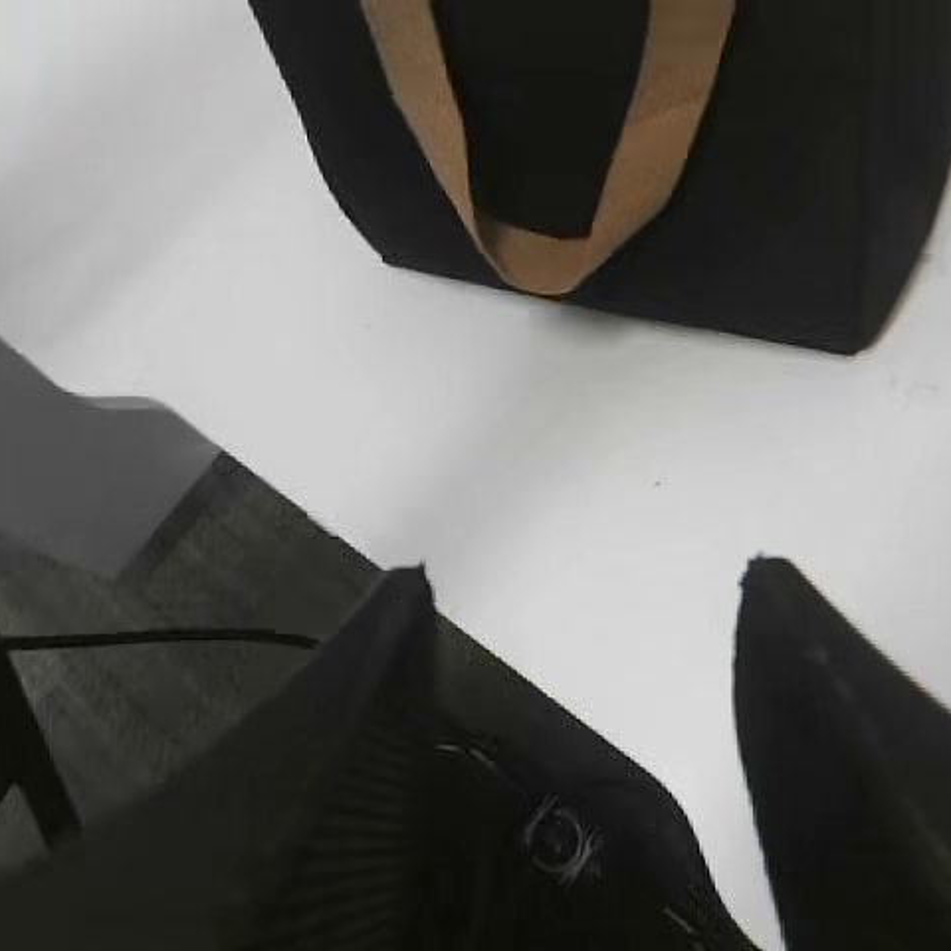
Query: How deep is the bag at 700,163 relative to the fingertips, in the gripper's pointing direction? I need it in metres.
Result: 0.244m.
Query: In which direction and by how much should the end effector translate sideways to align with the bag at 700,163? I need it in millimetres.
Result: Right by 44mm.
